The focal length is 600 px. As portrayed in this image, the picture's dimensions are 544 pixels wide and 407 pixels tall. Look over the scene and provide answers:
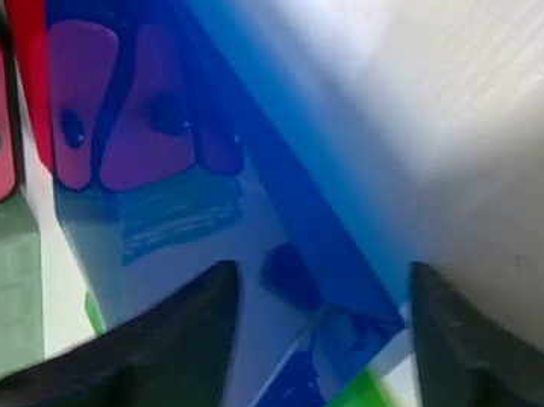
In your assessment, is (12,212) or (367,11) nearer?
(367,11)

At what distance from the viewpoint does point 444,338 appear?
0.092 metres

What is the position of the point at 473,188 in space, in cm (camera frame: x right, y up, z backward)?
(4.4, 0.3, -12.5)

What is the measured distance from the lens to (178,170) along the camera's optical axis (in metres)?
0.237

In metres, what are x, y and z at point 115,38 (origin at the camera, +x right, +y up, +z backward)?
(-0.062, 0.067, -0.248)

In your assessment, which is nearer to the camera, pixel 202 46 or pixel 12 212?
pixel 202 46

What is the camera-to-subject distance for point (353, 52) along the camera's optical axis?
146mm

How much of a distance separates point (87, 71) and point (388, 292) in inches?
7.65

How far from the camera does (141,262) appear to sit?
0.314 meters

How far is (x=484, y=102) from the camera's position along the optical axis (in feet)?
0.383

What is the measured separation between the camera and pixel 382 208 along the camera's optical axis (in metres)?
0.153

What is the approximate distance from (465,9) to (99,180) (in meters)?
0.252

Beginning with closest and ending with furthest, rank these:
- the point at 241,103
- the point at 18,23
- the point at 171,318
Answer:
the point at 171,318 < the point at 241,103 < the point at 18,23

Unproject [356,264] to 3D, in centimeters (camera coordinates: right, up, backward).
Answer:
(2.4, -1.7, -16.3)

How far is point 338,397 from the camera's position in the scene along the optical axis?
0.618 ft

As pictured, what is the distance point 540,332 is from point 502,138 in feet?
0.139

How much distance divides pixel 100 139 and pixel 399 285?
7.73 inches

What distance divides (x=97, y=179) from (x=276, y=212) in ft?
0.568

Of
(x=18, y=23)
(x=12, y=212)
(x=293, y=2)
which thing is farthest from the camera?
(x=12, y=212)

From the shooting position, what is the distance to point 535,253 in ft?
0.380

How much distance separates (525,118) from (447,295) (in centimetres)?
3.8

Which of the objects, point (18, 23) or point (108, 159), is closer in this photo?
point (108, 159)

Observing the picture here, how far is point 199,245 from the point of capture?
24.2 centimetres
